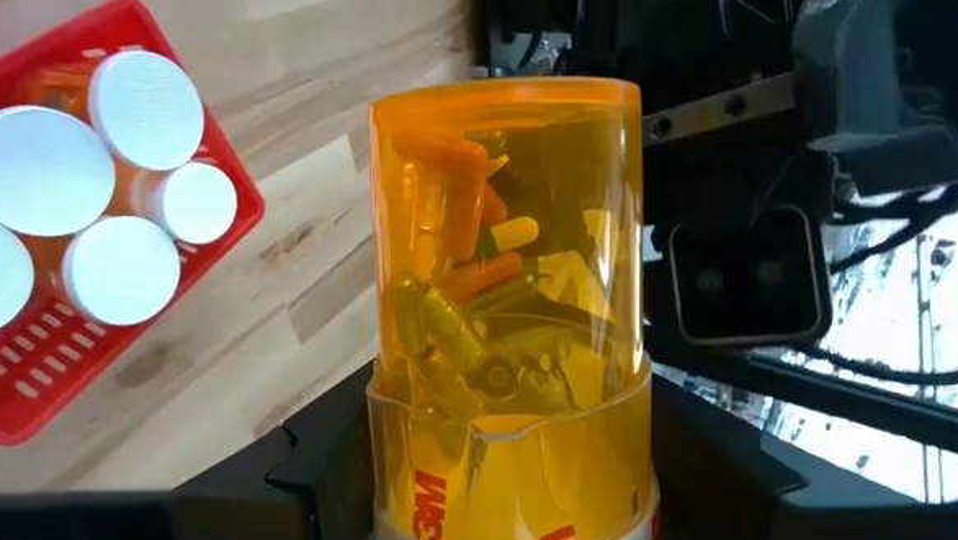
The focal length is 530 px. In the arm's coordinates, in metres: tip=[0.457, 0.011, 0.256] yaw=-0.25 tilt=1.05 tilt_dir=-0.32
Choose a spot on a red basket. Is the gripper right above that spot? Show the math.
Red basket: pixel (10, 377)
Spot straight below the gripper: (52, 249)
Error right in the picture: about -0.017 m
Error up in the picture: about -0.059 m
Picture right, in the arm's axes = (cos(yaw), sin(yaw)) = (cos(-0.25), sin(-0.25)) = (0.969, -0.247)
Picture up, in the arm's axes = (-sin(yaw), cos(yaw)) = (0.247, 0.969)
Move = error right * picture right + error up * picture up = -0.017 * (0.969, -0.247) + (-0.059) * (0.247, 0.969) = (-0.031, -0.053) m
New position = tip + move = (0.457, 0.011) + (-0.031, -0.053) = (0.426, -0.042) m
Length of the move = sqrt((-0.031)^2 + (-0.053)^2) = 0.061 m
Lined up (within 0.02 m)? 0.061 >= 0.02, so no
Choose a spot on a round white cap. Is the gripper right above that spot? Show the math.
Round white cap: pixel (144, 102)
Spot straight below the gripper: (52, 249)
Error right in the picture: about 0.043 m
Error up in the picture: about 0.050 m
Picture right, in the arm's axes = (cos(yaw), sin(yaw)) = (cos(-0.25), sin(-0.25)) = (0.969, -0.247)
Picture up, in the arm's axes = (-sin(yaw), cos(yaw)) = (0.247, 0.969)
Move = error right * picture right + error up * picture up = 0.043 * (0.969, -0.247) + 0.050 * (0.247, 0.969) = (0.054, 0.038) m
New position = tip + move = (0.457, 0.011) + (0.054, 0.038) = (0.511, 0.049) m
Length of the move = sqrt(0.054^2 + 0.038^2) = 0.066 m
Lined up (within 0.02 m)? 0.066 >= 0.02, so no
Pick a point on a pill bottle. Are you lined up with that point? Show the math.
Pill bottle: pixel (185, 197)
Spot straight below the gripper: (52, 249)
Error right in the picture: about 0.051 m
Error up in the picture: about 0.011 m
Picture right, in the arm's axes = (cos(yaw), sin(yaw)) = (cos(-0.25), sin(-0.25)) = (0.969, -0.247)
Picture up, in the arm's axes = (-sin(yaw), cos(yaw)) = (0.247, 0.969)
Move = error right * picture right + error up * picture up = 0.051 * (0.969, -0.247) + 0.011 * (0.247, 0.969) = (0.052, -0.002) m
New position = tip + move = (0.457, 0.011) + (0.052, -0.002) = (0.509, 0.009) m
Length of the move = sqrt(0.052^2 + (-0.002)^2) = 0.052 m
Lined up (within 0.02 m)? 0.052 >= 0.02, so no
